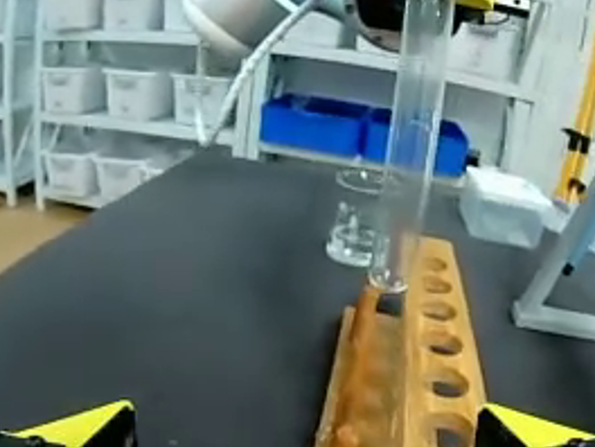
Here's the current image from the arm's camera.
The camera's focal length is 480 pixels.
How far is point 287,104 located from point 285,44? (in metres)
0.35 metres
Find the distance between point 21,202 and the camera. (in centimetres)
242 centimetres
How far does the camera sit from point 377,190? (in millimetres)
445 millimetres
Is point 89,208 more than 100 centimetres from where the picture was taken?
Yep
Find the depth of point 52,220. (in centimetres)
225 centimetres
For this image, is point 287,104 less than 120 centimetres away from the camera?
Nope
